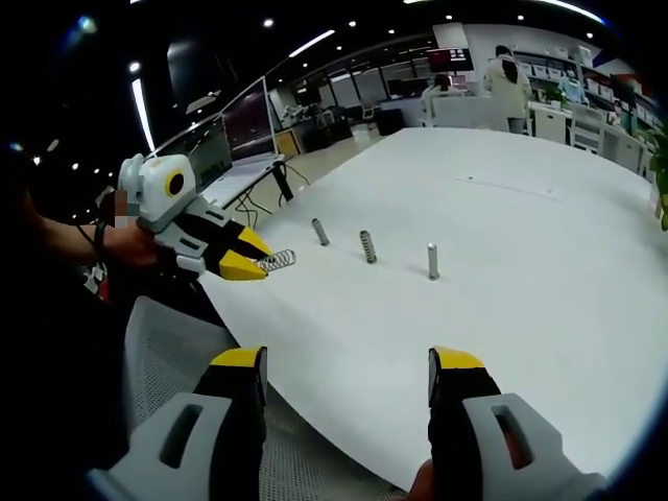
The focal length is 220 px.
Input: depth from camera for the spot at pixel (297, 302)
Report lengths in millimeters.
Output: 340 mm.
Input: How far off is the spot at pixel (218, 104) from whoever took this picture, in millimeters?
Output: 4148 mm.
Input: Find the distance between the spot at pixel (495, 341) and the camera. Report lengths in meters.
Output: 0.19 m.
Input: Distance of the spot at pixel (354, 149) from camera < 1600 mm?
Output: No.
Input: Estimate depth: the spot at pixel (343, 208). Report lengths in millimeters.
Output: 524 mm.
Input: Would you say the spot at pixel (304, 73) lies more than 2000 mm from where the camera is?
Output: Yes.
